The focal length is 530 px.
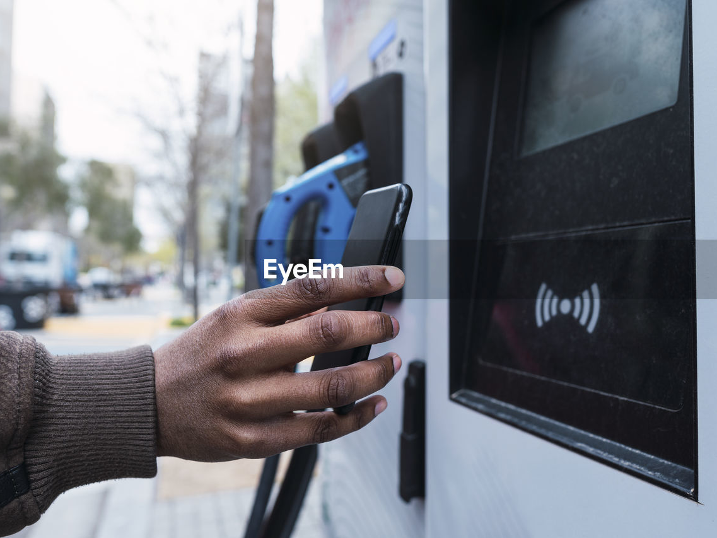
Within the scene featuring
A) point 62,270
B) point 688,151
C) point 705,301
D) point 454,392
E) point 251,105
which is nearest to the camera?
point 705,301

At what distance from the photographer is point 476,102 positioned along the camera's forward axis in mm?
844

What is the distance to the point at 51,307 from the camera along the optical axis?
43.7ft

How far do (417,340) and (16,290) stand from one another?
1163 centimetres

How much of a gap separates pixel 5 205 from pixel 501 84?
79.8ft

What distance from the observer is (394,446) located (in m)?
1.13

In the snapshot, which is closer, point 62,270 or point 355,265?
point 355,265

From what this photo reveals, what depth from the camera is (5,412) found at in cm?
58

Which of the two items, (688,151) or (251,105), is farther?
(251,105)

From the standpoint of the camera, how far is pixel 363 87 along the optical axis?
1072 mm

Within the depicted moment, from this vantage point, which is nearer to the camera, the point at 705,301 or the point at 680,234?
the point at 705,301

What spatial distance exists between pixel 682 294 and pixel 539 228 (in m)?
0.24

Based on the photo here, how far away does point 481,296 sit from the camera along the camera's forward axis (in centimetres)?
84

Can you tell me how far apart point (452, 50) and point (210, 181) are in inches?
399

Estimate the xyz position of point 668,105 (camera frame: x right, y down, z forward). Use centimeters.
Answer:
(33, -17, 57)

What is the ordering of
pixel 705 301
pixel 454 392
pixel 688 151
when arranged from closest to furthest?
pixel 705 301 → pixel 688 151 → pixel 454 392

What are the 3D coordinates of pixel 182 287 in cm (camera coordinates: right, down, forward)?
(-467, 50, 1426)

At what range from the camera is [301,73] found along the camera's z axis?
1021 cm

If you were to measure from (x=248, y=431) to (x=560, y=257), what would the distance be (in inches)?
17.3

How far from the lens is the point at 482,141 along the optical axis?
86cm

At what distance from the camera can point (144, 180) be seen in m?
11.6

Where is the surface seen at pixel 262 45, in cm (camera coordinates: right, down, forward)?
(-71, -166, 399)

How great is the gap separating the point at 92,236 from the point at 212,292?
16.1 m
